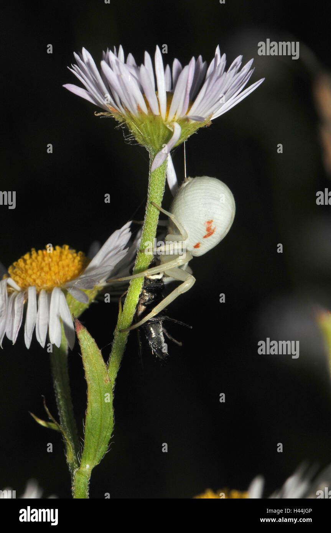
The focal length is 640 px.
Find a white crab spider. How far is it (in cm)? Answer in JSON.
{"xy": [191, 232], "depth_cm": 5.7}
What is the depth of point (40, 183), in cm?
8.1
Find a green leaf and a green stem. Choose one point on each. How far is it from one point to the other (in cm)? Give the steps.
Green leaf: at (95, 402), depth ≈ 4.8 cm
Green stem: at (138, 266), depth ≈ 5.2 cm
Gap across the image ≈ 1.1 cm
Depth gap = 5.2 − 4.8 = 0.4 cm
Distance = √(gap across the image² + depth gap²) = √(1.1² + 0.4²) = 1.2 cm
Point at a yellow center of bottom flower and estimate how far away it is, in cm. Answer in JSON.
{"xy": [47, 268], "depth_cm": 6.1}
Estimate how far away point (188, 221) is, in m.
0.057
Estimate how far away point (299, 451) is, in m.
0.082
